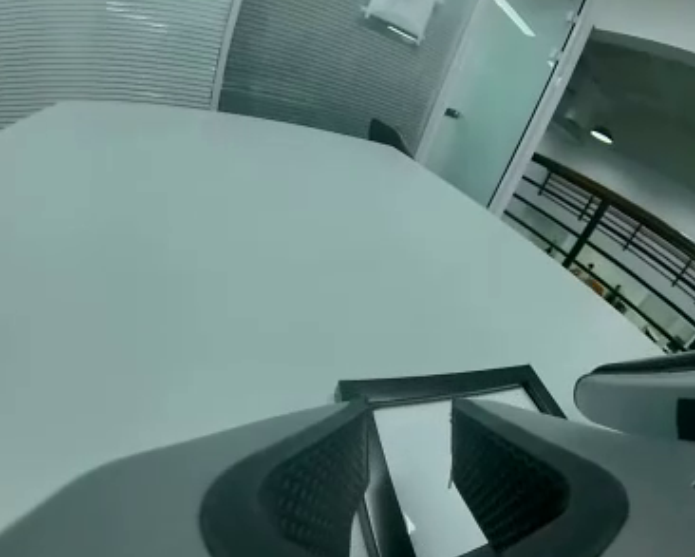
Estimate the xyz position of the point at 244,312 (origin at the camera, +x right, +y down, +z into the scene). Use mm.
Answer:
(-73, 24, 204)

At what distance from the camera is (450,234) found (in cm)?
42.1

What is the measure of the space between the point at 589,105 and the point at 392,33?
16.712 feet

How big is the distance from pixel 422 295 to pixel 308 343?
0.419 ft

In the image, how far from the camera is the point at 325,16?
0.993 metres

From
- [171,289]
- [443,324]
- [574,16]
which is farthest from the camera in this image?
[574,16]

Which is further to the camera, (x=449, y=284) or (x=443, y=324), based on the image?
(x=449, y=284)

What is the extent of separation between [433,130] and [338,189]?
4.669 ft

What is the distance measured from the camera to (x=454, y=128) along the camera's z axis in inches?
89.75

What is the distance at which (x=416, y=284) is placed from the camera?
0.941 ft

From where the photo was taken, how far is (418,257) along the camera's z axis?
1.096 ft

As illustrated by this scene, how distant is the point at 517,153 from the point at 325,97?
62.04 inches

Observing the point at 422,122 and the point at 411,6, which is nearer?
the point at 411,6

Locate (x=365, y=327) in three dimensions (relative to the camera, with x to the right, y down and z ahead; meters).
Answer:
(0.013, 0.038, 0.221)

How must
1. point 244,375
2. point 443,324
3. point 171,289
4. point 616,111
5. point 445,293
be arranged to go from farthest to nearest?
point 616,111
point 445,293
point 443,324
point 171,289
point 244,375

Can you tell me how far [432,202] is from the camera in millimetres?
529

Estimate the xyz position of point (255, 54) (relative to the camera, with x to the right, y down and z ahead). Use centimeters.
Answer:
(-43.0, -92.8, 102.8)

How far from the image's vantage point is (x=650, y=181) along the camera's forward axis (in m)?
3.593

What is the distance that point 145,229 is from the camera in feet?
0.812

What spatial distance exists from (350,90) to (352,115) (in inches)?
4.97

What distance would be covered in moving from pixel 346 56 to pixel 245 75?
0.462 metres

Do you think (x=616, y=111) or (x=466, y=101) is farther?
(x=616, y=111)

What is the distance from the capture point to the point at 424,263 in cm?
32.6
